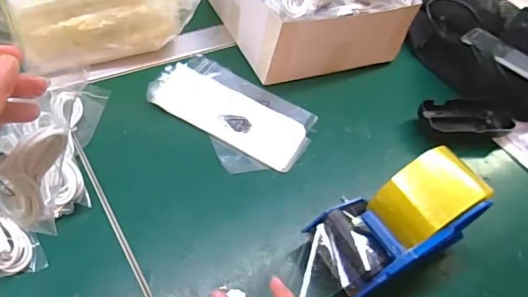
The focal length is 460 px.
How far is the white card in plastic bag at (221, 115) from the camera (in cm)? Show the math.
Edges: (154, 81), (299, 158)
True size: about 19.0 cm
Size in pixels = sqrt((299 - 154)^2 + (158 - 81)^2) = 164 px
Depth = focal length * true size / size in pixels = 460 * 19.0 / 164 = 53.3 cm
